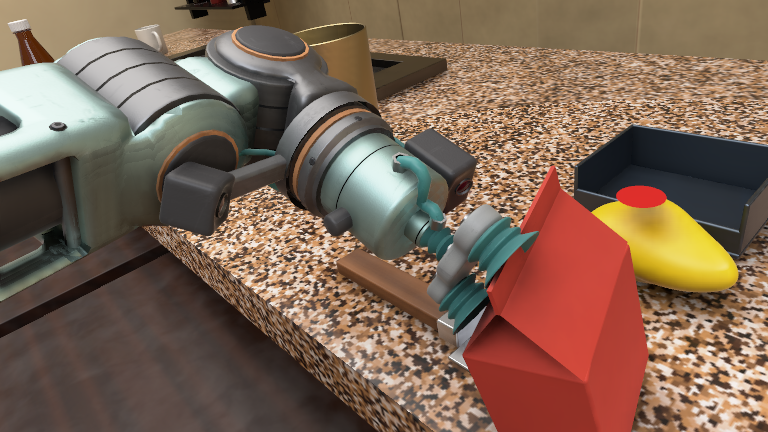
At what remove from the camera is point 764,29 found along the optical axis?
1.23m

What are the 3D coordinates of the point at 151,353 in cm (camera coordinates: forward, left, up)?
(64.5, 28.9, -17.1)

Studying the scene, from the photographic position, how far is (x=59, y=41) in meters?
2.37

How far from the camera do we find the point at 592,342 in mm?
227

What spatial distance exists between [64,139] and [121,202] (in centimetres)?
4.0

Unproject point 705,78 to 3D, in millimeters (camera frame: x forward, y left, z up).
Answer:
(741, -460, 197)

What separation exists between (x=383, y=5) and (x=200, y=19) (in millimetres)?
1171

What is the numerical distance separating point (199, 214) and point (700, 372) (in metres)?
0.31

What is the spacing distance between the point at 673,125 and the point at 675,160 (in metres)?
0.14

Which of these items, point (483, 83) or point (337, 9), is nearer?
point (483, 83)

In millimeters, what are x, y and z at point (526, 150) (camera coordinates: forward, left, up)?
(638, -176, 81)

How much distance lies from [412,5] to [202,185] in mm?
1982

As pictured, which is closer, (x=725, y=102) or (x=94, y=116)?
(x=94, y=116)

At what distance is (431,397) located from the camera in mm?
342

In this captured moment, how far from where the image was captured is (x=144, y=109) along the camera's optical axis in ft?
0.72

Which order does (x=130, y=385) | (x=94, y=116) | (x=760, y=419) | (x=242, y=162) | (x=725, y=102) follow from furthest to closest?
(x=725, y=102) → (x=130, y=385) → (x=760, y=419) → (x=242, y=162) → (x=94, y=116)

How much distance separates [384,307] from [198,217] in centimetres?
23.6

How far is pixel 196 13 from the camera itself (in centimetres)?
259.8

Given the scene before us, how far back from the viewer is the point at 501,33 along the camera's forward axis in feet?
5.81

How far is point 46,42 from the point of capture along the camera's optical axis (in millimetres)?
2342

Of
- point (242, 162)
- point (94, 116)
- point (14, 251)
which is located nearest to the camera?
point (94, 116)

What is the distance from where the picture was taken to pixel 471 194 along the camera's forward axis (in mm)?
567

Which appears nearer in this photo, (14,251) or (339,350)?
(339,350)
